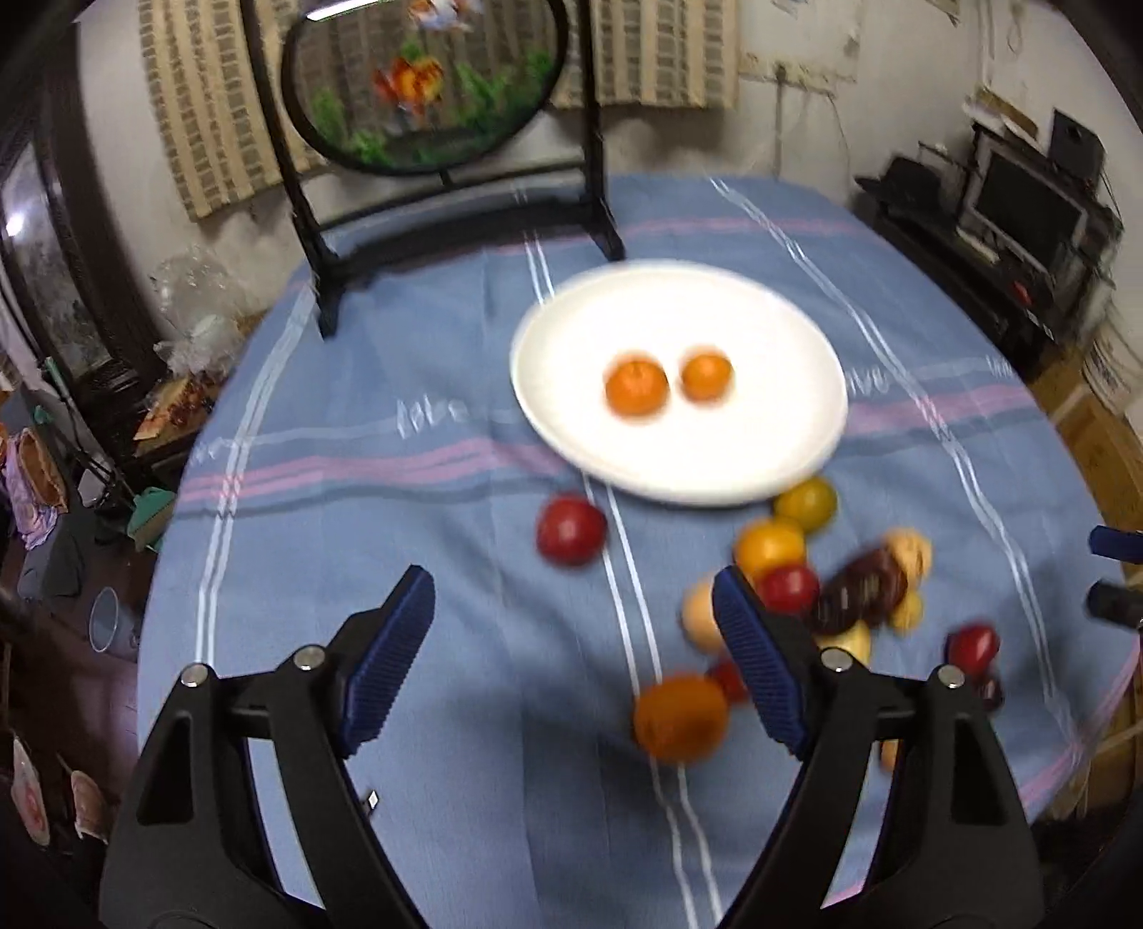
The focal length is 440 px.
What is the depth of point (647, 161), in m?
0.98
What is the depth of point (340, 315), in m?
0.44
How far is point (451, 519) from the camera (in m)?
0.27
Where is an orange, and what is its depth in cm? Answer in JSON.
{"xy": [636, 381], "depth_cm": 28.9}
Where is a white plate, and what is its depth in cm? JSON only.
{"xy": [779, 421], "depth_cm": 29.9}
